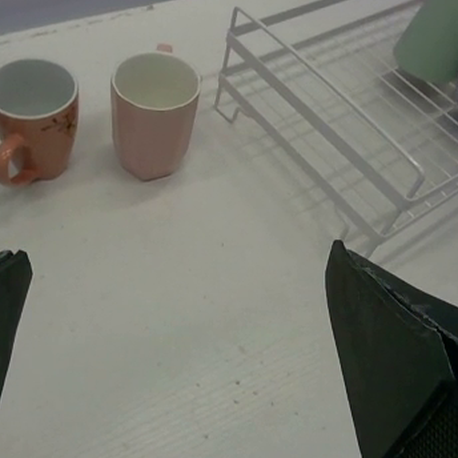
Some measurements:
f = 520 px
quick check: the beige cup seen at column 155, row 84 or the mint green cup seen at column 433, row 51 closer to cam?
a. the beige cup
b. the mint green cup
a
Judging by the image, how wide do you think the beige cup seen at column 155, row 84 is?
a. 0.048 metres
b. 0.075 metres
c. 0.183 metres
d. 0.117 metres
b
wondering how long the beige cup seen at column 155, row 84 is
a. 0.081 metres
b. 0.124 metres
b
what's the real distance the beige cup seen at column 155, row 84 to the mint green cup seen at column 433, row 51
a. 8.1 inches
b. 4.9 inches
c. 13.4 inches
c
